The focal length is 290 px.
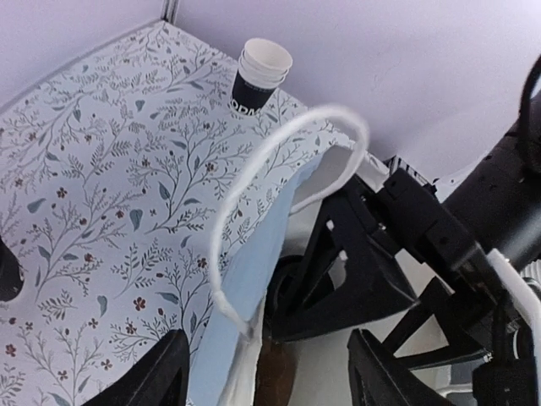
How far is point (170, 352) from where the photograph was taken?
78mm

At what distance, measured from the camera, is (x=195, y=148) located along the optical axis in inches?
18.78

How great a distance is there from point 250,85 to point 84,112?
303 millimetres

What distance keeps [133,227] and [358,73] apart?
1.823 ft

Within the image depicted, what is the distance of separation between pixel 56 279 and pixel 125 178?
0.182 metres

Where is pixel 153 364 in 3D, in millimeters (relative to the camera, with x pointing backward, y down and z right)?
(-67, 47, -32)

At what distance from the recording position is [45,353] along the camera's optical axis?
0.247 m

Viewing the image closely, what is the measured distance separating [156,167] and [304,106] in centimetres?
38.0

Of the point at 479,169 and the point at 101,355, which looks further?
the point at 101,355

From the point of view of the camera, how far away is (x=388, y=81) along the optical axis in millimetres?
574

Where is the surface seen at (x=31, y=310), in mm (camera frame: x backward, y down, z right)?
(-263, 143, -302)

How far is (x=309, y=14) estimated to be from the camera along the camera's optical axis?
1.761 feet

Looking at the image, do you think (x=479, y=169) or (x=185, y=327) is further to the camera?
(x=185, y=327)

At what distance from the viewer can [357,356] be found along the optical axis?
0.088 m

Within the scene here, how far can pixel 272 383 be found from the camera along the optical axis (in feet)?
0.998

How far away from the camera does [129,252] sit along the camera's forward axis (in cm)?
35.6

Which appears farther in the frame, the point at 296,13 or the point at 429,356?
the point at 296,13
